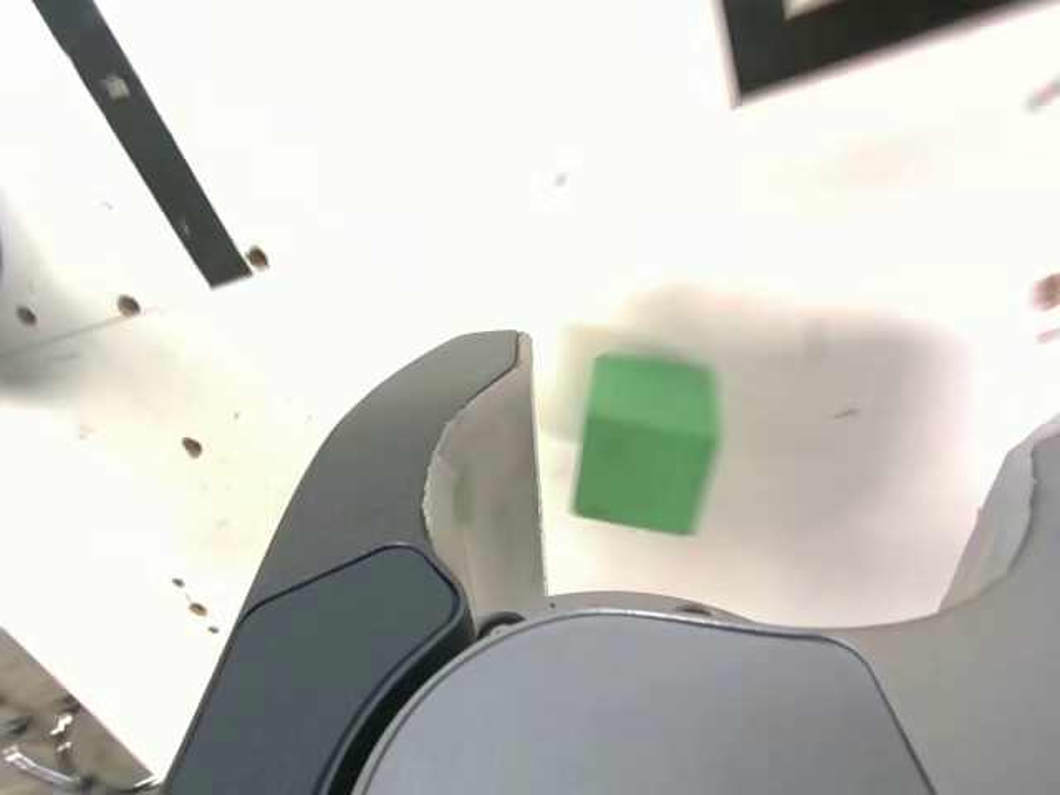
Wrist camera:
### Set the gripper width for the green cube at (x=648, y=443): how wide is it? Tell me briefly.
I'd estimate 39 mm.

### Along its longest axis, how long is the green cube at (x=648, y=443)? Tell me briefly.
Probably 56 mm.

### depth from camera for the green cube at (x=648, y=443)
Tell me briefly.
The depth is 192 mm.

